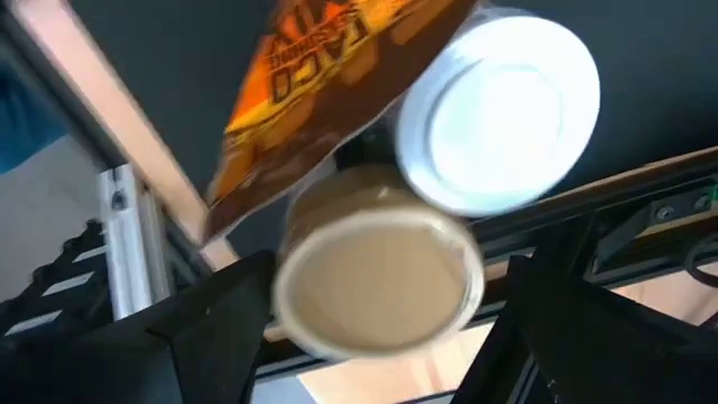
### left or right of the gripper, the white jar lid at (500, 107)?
Right for the white jar lid at (500, 107).

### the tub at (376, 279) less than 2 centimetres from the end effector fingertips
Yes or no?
yes

